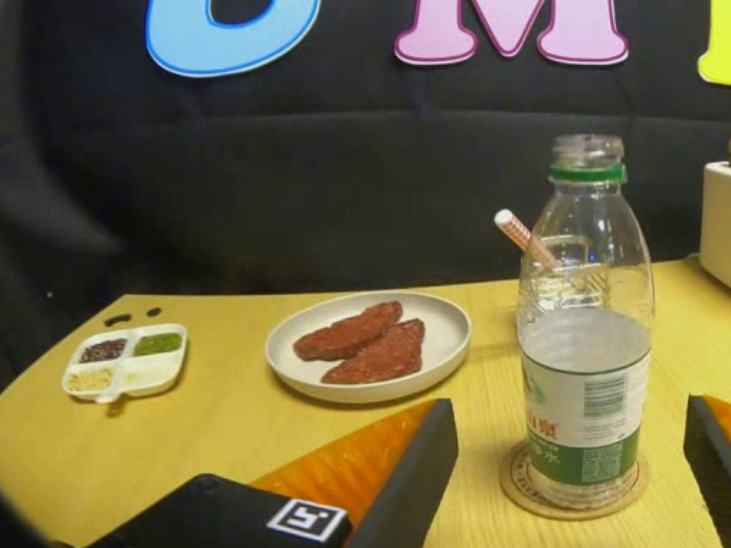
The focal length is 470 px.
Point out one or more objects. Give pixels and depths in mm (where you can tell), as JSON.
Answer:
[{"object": "round cork coaster", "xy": [521, 483], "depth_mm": 243}, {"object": "white plate", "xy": [367, 347], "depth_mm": 439}, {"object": "clear plastic bottle", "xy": [584, 325]}, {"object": "small divided dish", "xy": [125, 361]}]

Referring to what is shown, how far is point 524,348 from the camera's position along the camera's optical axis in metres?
0.190

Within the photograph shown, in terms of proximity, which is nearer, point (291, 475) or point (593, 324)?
point (291, 475)

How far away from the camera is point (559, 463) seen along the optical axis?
0.204 m

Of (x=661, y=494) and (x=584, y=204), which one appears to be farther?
(x=661, y=494)

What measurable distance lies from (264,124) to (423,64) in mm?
231

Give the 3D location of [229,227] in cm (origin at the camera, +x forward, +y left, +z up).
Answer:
(65.2, 19.8, 6.4)

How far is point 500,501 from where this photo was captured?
23.9 cm

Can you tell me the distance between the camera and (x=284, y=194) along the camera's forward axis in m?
0.631

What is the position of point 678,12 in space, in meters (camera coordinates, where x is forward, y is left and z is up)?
(0.504, -0.444, 0.476)

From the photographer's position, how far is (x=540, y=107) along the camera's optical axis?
57.3 cm

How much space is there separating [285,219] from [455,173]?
0.243 m

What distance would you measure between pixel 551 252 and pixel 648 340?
0.062 metres

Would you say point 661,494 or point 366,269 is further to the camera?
point 366,269

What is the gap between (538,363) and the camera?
18.4 centimetres

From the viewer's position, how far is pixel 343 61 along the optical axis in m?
0.567

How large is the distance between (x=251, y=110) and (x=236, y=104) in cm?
2.4

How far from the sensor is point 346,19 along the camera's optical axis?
0.548 m
